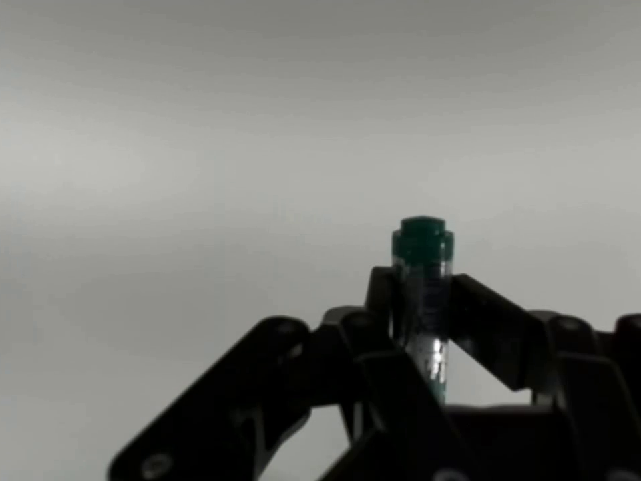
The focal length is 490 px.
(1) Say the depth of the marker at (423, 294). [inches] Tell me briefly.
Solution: 6.0 inches.
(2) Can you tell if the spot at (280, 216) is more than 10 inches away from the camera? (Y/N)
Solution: Y
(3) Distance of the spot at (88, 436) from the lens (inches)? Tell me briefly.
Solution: Roughly 12.2 inches from the viewpoint.
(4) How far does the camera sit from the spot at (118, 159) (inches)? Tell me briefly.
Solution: Somewhere near 13.5 inches.
